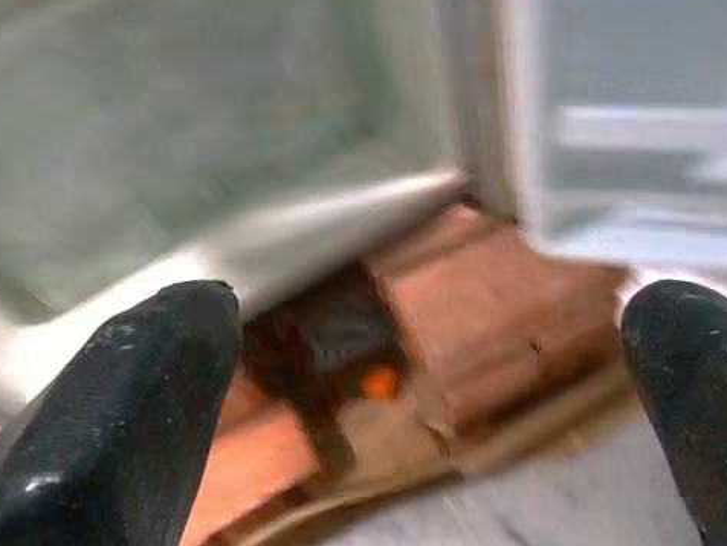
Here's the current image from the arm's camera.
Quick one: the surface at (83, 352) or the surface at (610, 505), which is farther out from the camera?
The surface at (610, 505).
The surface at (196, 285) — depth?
9.7 centimetres.
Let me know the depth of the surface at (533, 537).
59.4 centimetres.
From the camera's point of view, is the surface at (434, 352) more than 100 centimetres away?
No.
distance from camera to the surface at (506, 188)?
50.2 centimetres.
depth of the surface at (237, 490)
60.4 centimetres.
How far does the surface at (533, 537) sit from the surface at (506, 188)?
34.0 centimetres.
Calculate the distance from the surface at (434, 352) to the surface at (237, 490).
24.6 centimetres.
